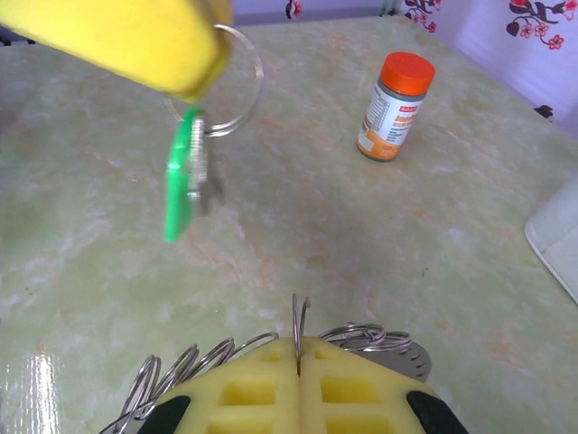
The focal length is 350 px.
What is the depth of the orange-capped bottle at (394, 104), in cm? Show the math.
True size ≈ 11.5 cm
Endpoints: (373, 158), (415, 54)
Size in pixels = sqrt((415 - 373)^2 + (158 - 54)^2) = 112 px
Depth = focal length * true size / size in pixels = 350 * 11.5 / 112 = 35.9 cm
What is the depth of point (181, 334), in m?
0.26
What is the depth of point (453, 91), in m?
0.55
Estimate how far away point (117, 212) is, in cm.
32.2
